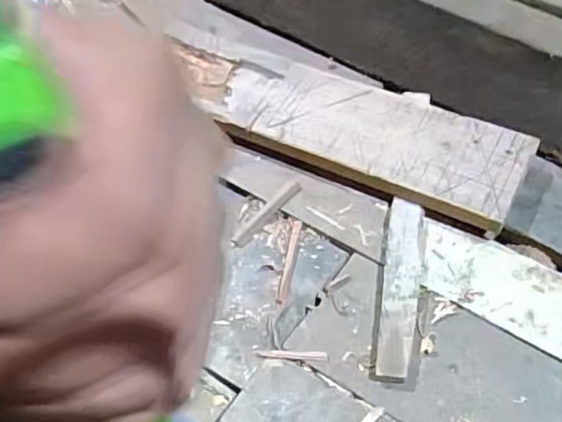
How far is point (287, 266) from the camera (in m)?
0.60
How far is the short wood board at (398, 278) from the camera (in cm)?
56.8
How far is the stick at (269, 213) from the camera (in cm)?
62.8
